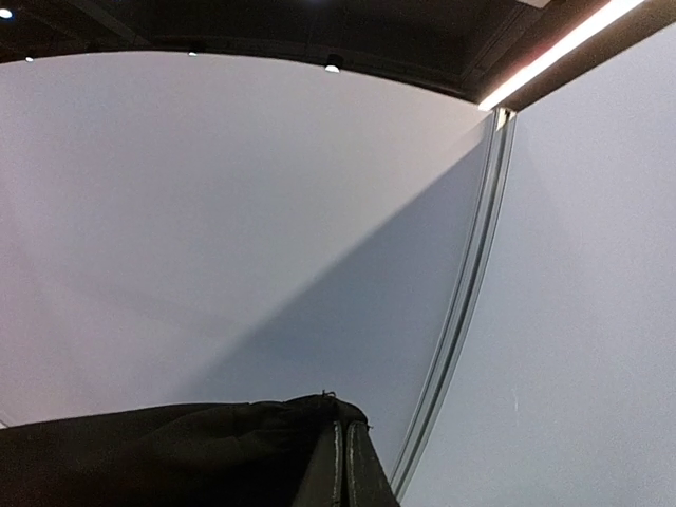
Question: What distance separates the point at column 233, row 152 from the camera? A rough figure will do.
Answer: 52 cm.

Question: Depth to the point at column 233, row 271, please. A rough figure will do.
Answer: 55 cm.

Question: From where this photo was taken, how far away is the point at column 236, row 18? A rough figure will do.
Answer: 271 cm.

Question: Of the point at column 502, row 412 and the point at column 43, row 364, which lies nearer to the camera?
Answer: The point at column 502, row 412.

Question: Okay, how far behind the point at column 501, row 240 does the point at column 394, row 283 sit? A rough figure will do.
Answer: 7 cm.

